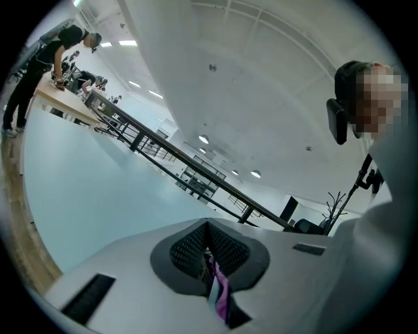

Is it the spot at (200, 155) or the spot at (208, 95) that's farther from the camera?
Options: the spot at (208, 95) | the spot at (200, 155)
the spot at (200, 155)
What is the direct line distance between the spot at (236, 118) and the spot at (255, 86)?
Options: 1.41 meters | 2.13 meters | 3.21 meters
1.41 meters
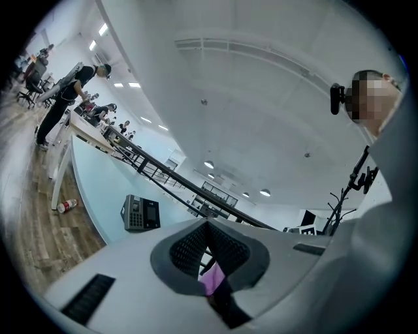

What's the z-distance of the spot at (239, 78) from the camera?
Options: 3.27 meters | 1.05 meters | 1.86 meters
1.86 meters
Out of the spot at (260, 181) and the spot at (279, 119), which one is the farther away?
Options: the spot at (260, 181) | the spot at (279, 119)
the spot at (260, 181)
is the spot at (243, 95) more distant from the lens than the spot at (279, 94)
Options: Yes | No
Yes
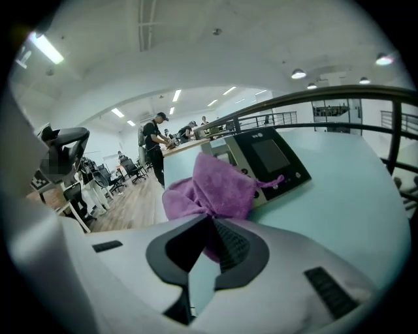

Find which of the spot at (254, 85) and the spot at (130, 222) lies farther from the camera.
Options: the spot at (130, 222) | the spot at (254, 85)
the spot at (254, 85)
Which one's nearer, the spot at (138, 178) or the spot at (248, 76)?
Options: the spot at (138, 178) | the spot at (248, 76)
the spot at (248, 76)
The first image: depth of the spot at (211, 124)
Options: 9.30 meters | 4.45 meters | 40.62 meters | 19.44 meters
4.45 meters
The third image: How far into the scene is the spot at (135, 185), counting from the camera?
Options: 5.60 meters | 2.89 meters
2.89 meters
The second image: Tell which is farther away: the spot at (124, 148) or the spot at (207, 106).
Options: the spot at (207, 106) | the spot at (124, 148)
the spot at (207, 106)
